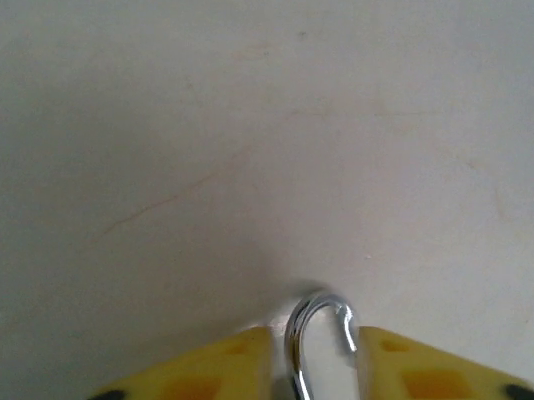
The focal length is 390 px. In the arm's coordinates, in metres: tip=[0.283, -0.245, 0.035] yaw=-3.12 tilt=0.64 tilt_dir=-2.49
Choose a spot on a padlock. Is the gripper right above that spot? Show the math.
Padlock: pixel (297, 360)
Going straight down, the gripper lands at: (287, 325)
Gap right in the picture ~ 0.003 m
Gap up in the picture ~ -0.011 m
Picture right, in the arm's axes = (cos(yaw), sin(yaw)) = (cos(-3.12), sin(-3.12)) = (-1.000, -0.022)
Picture up, in the arm's axes = (-sin(yaw), cos(yaw)) = (0.022, -1.000)
Move = gap right * picture right + gap up * picture up = 0.003 * (-1.000, -0.022) + (-0.011) * (0.022, -1.000) = (-0.003, 0.011) m
New position = tip + move = (0.283, -0.245) + (-0.003, 0.011) = (0.280, -0.234) m
Length of the move = sqrt((-0.003)**2 + 0.011**2) = 0.011 m
Lined up (within 0.02 m)? 0.011 < 0.02, so yes
